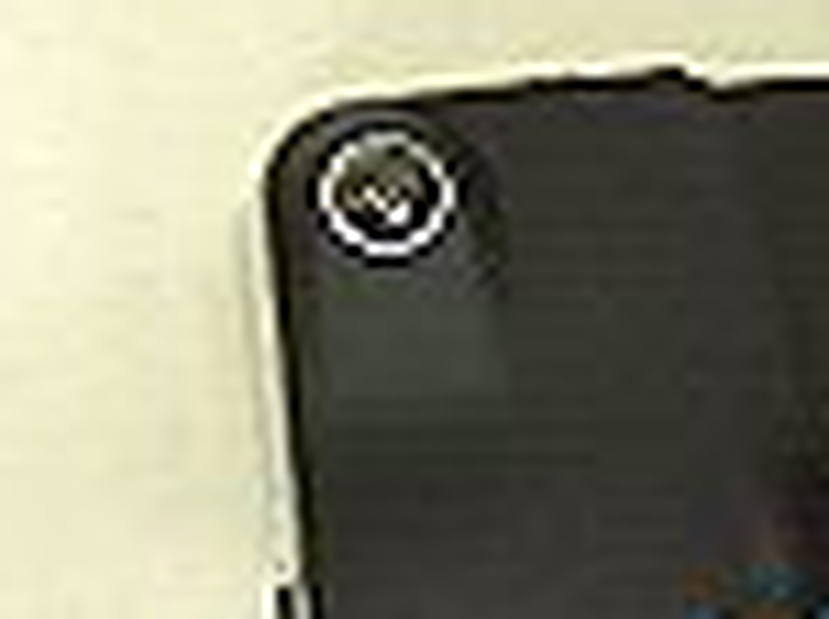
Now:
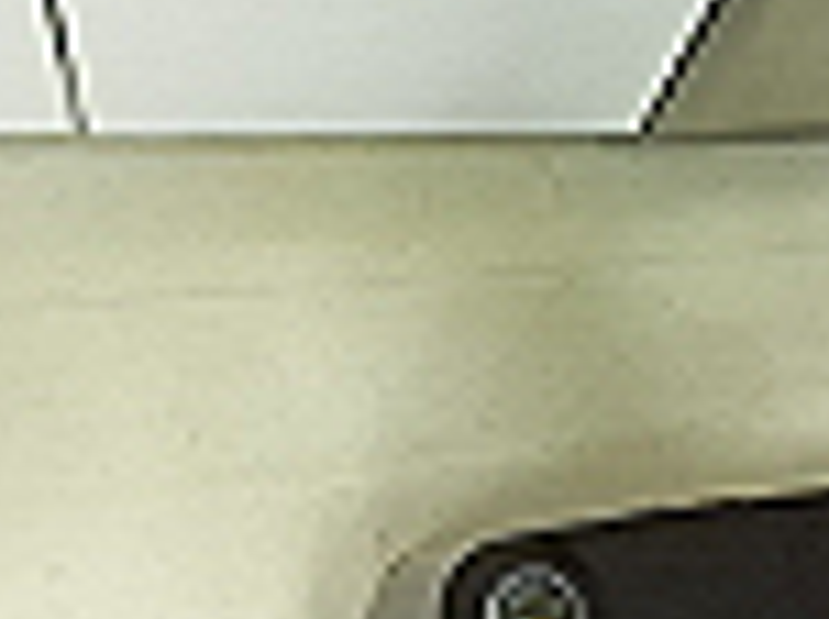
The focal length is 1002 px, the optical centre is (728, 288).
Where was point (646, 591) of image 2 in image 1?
[545, 173]
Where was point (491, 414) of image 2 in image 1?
[433, 18]
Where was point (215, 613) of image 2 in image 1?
[123, 236]
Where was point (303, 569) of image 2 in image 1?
[219, 190]
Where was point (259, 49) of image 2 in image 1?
out of view
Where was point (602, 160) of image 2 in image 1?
out of view
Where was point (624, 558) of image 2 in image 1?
[517, 133]
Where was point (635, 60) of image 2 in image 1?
out of view
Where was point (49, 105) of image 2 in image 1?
out of view
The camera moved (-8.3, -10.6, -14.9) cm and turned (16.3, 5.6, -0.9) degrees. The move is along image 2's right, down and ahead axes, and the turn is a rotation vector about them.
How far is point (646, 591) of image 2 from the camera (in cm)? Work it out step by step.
Match in image 1: (545, 173)
Lens distortion: small
With the camera's turn undone = (545, 173) rotated by (-16.3, -5.6, 0.9) degrees = (439, 457)
Disparity in x = 439 - 646 = -207 px
Pixels from centre = 439 - 728 = -289 px
Depth = (focal length * move right - pixels from centre * move ahead) / disparity = (1002 * (-8.3) - (-289) * (-14.9)) / (-207) = (-8316.6 - 4306.1) / (-207) = -12622.7 / (-207) = 61.0 cm
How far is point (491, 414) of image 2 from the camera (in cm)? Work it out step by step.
Match in image 1: (433, 18)
Lens distortion: small
With the camera's turn undone = (433, 18) rotated by (-16.3, -5.6, 0.9) degrees = (337, 300)
Disparity in x = 337 - 491 = -154 px
Pixels from centre = 337 - 728 = -391 px
Depth = (focal length * move right - pixels from centre * move ahead) / disparity = (1002 * (-8.3) - (-391) * (-14.9)) / (-154) = (-8316.6 - 5825.9) / (-154) = -14142.5 / (-154) = 91.8 cm
